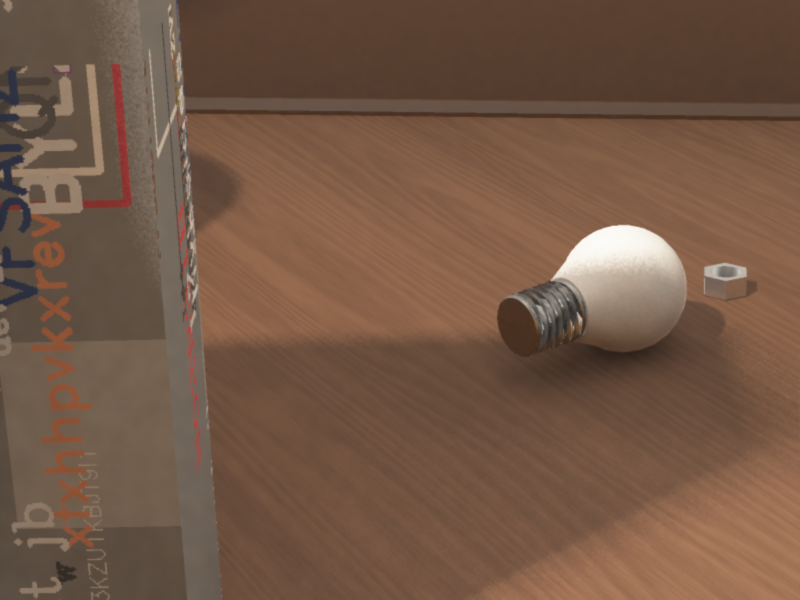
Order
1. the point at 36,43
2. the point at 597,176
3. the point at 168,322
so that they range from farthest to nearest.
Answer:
the point at 597,176 > the point at 168,322 > the point at 36,43

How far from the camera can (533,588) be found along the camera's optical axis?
370 millimetres

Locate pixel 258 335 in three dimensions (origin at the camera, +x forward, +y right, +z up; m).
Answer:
(0.476, -0.032, -0.008)

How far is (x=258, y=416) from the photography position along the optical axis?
437mm

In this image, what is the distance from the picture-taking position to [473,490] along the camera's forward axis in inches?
15.91

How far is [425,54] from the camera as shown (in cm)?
59.8

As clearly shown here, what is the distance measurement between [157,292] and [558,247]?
23.0 cm

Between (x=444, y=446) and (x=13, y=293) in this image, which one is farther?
(x=444, y=446)

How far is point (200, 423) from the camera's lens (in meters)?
0.343

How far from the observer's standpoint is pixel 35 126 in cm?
29.3

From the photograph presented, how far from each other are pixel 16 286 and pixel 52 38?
3.8cm

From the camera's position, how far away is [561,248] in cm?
51.9

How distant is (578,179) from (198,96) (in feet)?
0.415

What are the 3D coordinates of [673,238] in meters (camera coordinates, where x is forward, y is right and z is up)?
(0.523, 0.068, 0.015)

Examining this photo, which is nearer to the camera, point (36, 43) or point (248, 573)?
point (36, 43)

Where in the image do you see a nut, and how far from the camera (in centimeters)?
[725, 281], 48.3 centimeters

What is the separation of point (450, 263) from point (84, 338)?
215 millimetres

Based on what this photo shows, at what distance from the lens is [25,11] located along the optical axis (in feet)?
0.940
